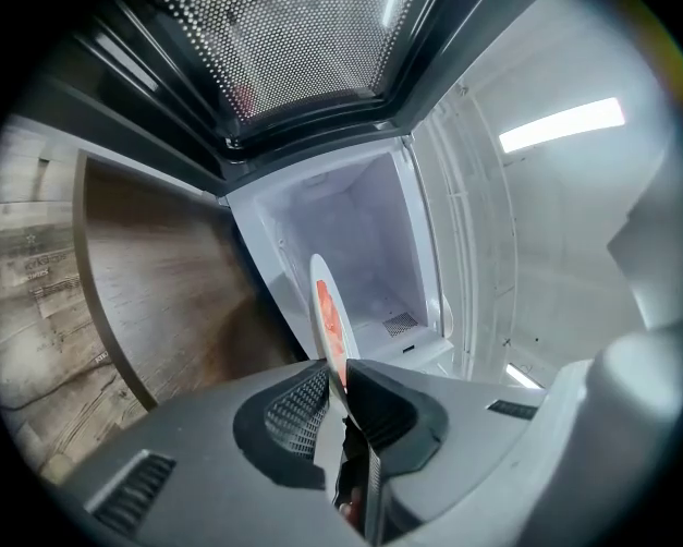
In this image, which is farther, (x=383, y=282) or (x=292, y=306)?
(x=383, y=282)

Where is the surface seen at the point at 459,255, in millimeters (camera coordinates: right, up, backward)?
(1763, 270, -2156)

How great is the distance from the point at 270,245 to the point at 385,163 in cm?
18.1

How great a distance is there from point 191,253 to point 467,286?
2.947 meters

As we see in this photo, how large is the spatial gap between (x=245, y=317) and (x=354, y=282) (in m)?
0.350

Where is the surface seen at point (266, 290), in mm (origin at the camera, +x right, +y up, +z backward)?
(-105, -24, -218)

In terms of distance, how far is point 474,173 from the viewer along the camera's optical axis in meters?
1.773

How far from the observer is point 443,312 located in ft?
0.825

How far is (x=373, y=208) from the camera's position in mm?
319

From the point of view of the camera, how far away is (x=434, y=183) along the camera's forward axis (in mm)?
2123

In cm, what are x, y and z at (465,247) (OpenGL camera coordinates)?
(177.3, 36.7, -201.3)

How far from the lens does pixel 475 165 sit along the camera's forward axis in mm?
1697

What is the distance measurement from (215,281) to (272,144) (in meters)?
0.130

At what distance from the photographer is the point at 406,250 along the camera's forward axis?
0.244 metres

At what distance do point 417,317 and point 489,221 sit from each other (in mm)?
2766

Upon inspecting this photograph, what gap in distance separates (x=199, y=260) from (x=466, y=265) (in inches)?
110.10

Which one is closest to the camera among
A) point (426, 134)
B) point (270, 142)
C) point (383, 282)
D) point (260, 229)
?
point (270, 142)

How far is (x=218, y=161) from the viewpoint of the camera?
0.096 m

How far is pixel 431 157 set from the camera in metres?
1.993

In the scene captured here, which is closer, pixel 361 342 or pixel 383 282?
pixel 361 342

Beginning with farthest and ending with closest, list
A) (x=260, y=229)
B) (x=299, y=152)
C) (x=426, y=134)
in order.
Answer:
1. (x=426, y=134)
2. (x=260, y=229)
3. (x=299, y=152)

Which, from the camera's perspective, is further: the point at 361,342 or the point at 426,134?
the point at 426,134

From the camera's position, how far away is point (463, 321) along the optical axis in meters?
2.461
